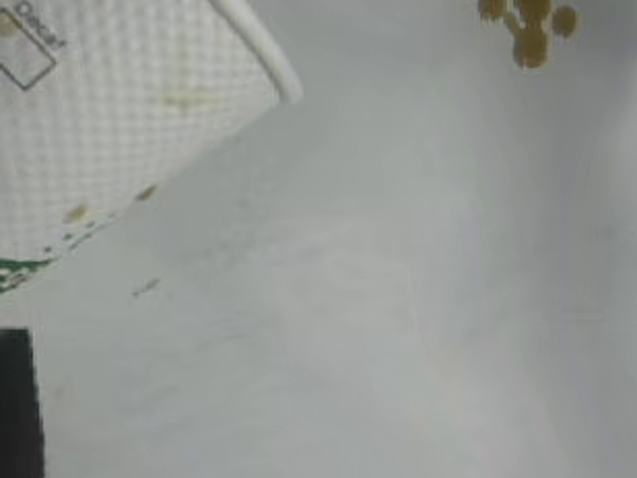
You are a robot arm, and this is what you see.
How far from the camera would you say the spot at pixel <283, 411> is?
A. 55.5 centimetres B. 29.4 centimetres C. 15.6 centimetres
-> B
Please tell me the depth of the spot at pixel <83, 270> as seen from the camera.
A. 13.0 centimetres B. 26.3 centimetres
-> B
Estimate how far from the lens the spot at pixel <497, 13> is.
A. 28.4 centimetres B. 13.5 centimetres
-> A
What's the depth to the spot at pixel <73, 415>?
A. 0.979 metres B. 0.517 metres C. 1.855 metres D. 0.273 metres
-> D
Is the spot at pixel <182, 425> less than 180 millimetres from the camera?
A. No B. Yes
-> A
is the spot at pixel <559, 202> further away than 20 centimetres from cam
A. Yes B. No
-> A
